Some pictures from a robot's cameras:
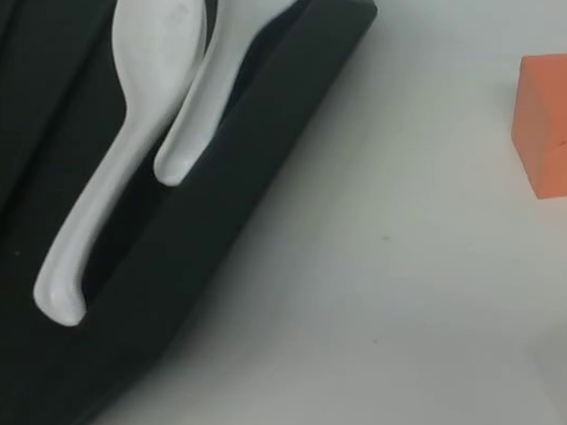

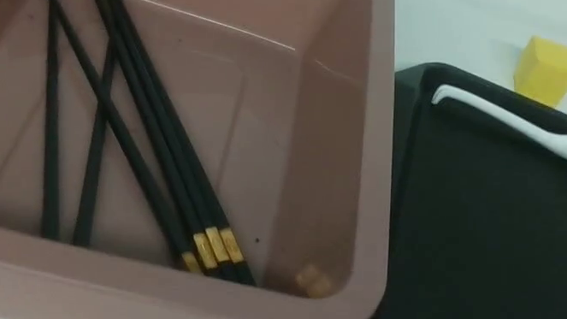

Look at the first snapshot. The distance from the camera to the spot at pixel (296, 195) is 13.8 in.
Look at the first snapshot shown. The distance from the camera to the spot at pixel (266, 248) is 13.1 in.
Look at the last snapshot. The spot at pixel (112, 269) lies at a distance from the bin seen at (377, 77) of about 6.8 in.
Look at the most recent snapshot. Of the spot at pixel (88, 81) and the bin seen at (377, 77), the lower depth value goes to the bin seen at (377, 77).
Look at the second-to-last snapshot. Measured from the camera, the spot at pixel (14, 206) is 13.6 in away.
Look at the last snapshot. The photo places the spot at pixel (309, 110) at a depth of 18.1 in.
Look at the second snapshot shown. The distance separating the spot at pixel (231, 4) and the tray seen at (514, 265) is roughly 9.6 in.
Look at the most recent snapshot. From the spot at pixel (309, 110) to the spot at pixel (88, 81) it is 4.9 in.
